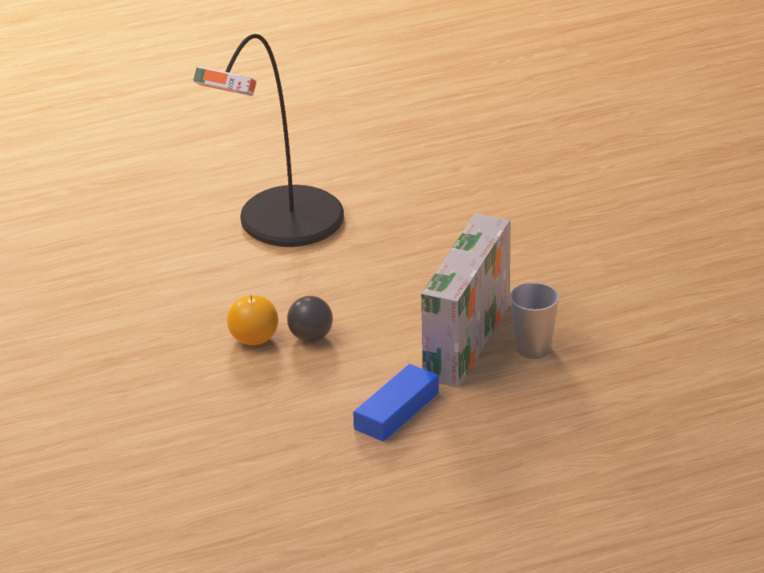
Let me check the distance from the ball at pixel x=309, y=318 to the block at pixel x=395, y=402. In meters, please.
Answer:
~0.22 metres.
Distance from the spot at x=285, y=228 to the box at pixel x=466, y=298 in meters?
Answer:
~0.49 metres.
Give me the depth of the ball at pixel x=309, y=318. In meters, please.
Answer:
~3.87 metres.
